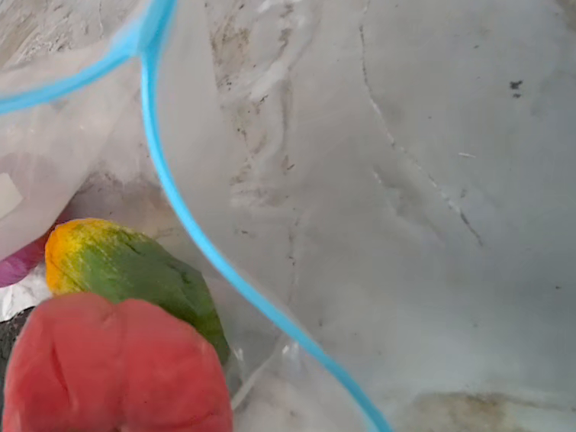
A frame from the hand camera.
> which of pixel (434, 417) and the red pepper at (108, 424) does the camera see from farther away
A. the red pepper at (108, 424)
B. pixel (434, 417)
B.
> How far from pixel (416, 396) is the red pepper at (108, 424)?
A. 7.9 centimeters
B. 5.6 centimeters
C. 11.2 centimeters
C.
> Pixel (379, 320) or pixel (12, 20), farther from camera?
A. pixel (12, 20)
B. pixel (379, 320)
A.
